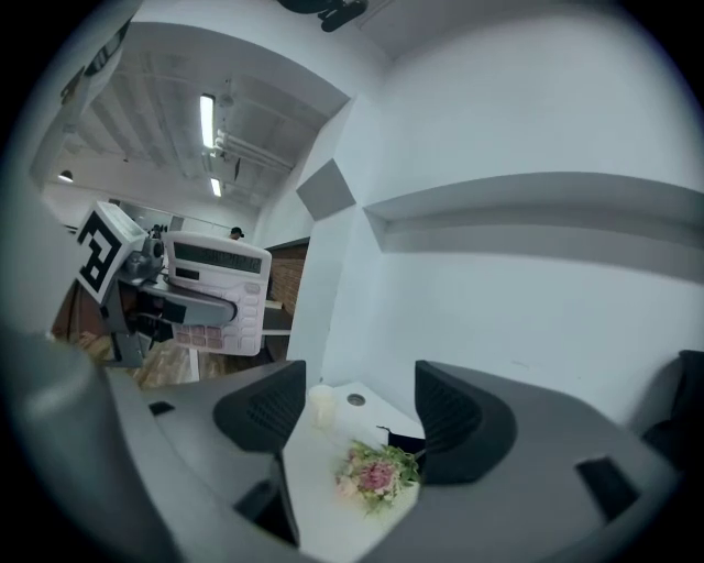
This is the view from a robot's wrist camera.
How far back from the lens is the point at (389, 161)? About 22.7 inches
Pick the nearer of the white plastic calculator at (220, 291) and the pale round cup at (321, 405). The white plastic calculator
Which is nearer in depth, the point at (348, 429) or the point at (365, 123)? The point at (348, 429)
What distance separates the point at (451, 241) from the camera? About 20.3 inches
